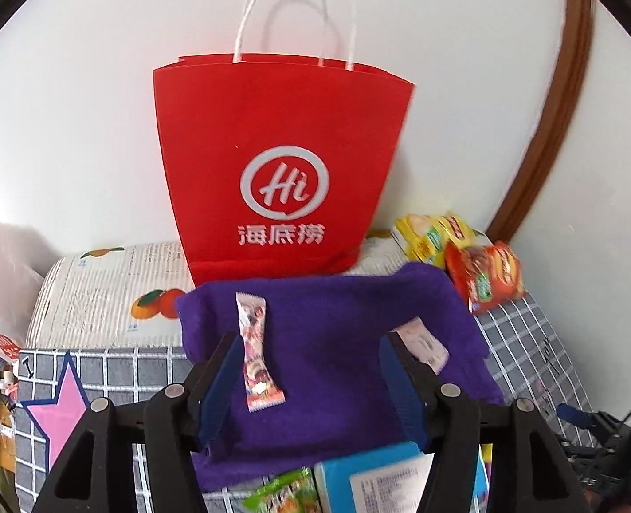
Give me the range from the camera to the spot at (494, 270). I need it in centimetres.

roughly 37.4 centimetres

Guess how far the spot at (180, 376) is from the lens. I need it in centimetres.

roughly 24.9 centimetres

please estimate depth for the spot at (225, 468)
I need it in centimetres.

roughly 16.9 centimetres

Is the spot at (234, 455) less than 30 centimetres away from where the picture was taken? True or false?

true

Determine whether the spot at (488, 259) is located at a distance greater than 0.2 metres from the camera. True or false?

true

